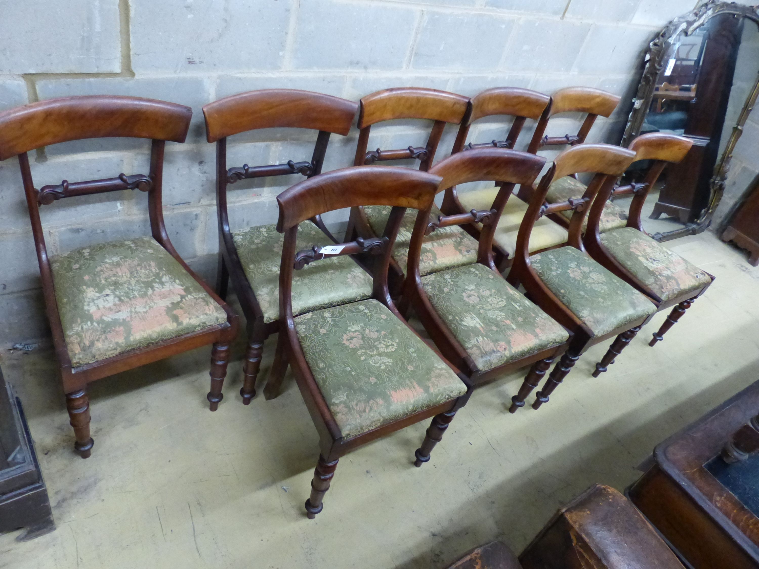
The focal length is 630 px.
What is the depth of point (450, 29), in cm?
229.9
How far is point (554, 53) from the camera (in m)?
2.67
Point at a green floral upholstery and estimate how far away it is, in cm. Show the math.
Position in the image: (126, 298)
Edge pixels: (56, 298), (225, 312)
Apparent size = sqrt((225 - 56)**2 + (312 - 298)**2) = 170 px
True size ~ 48.5 cm
Distance from the camera = focal length * true size / apparent size = 630 * 48.5 / 170 = 179.7 cm
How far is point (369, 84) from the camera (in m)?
2.25
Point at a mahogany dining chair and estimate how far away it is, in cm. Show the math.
Position in the image: (362, 333)
Edge pixels: (319, 509), (350, 169)
Apparent size = sqrt((350 - 319)**2 + (509 - 169)**2) = 341 px
True size ~ 98.4 cm
Distance from the camera = focal length * true size / apparent size = 630 * 98.4 / 341 = 181.8 cm
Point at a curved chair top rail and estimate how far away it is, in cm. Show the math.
Position in the image: (356, 192)
Edge pixels: (278, 202), (439, 180)
Apparent size = sqrt((439 - 278)**2 + (202 - 180)**2) = 162 px
True size ~ 45.3 cm
Distance from the camera = focal length * true size / apparent size = 630 * 45.3 / 162 = 176.2 cm
